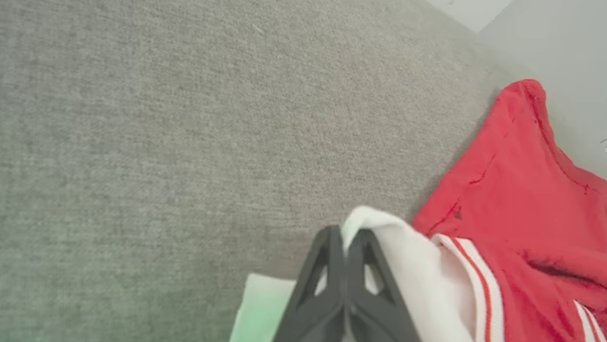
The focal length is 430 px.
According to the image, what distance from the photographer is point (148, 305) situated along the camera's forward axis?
0.105m

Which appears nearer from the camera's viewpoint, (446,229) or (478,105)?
(446,229)

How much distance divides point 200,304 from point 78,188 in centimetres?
4.1

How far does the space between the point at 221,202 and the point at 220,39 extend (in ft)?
0.234

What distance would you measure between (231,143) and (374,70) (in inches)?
4.18

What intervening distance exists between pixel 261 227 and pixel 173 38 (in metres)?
0.075

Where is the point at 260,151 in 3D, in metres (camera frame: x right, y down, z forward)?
(-0.014, -0.007, 0.148)

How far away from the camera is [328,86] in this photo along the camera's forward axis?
0.614ft

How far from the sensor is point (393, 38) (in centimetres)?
25.1

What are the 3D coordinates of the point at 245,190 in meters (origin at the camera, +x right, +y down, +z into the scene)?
(-0.018, 0.006, 0.135)

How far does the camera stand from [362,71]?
210mm

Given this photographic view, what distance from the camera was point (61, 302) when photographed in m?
0.097

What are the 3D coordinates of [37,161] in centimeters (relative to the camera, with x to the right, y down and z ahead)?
(-6.4, -0.2, 10.9)

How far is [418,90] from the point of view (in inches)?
9.19

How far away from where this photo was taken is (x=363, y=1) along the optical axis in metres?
0.258

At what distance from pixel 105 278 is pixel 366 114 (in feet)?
0.413

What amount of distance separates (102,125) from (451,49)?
24.4 centimetres

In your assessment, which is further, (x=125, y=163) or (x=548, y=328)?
(x=548, y=328)

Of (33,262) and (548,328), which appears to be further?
(548,328)

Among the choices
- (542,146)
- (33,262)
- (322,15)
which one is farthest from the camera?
(542,146)

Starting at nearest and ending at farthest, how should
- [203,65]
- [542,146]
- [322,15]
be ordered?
1. [203,65]
2. [322,15]
3. [542,146]

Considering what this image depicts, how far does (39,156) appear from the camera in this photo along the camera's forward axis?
0.110 meters

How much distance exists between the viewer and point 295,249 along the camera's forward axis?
135 millimetres
